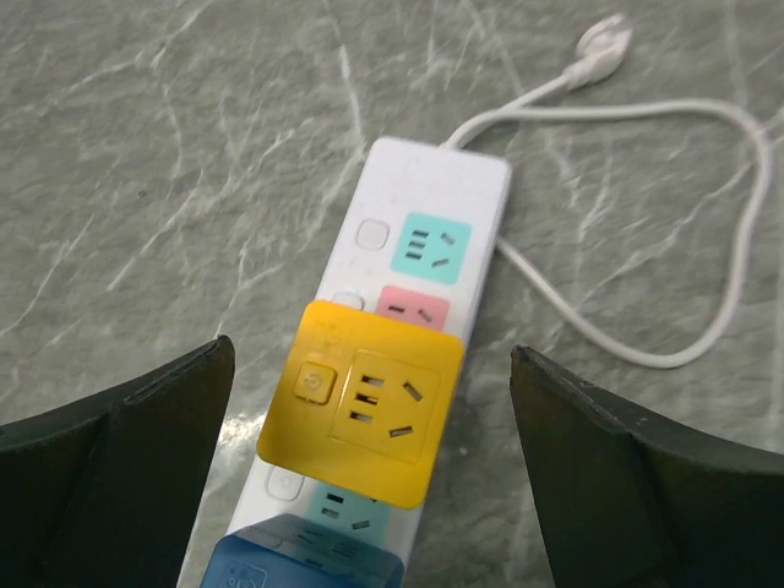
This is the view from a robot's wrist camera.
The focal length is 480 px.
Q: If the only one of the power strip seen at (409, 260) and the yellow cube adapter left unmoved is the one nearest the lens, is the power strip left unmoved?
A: no
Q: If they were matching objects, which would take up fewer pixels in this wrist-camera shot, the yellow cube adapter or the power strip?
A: the power strip
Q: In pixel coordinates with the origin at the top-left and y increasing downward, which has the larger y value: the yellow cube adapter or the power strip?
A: the yellow cube adapter
